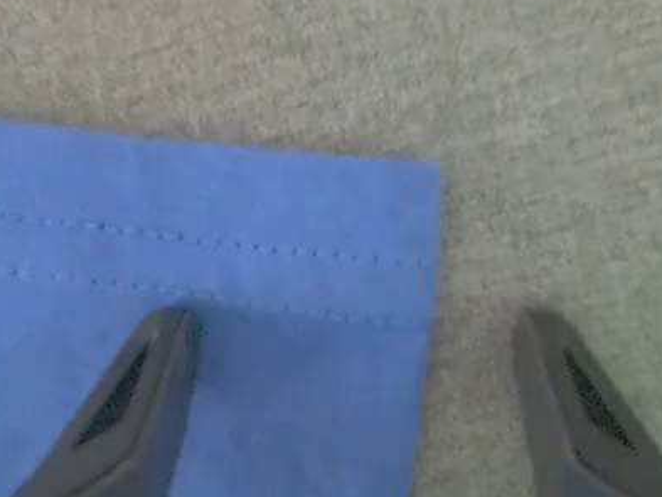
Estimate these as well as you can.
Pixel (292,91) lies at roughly 4.3 inches from the camera.
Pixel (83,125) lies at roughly 4.5 inches from the camera.
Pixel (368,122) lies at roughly 4.2 inches from the camera.
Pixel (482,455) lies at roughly 4.0 inches from the camera.
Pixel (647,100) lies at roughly 3.9 inches from the camera.
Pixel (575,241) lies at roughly 3.9 inches from the camera.
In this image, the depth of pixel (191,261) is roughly 4.2 inches.
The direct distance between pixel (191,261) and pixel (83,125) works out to 1.0 inches.
